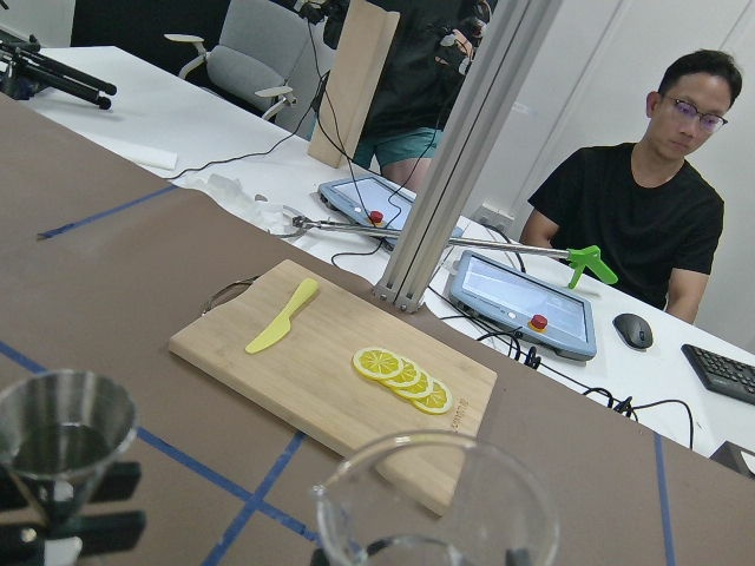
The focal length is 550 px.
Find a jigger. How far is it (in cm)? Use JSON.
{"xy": [51, 447], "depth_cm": 26.0}
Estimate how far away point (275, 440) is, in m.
0.53
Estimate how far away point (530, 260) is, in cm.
133.1
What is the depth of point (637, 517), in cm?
60.9
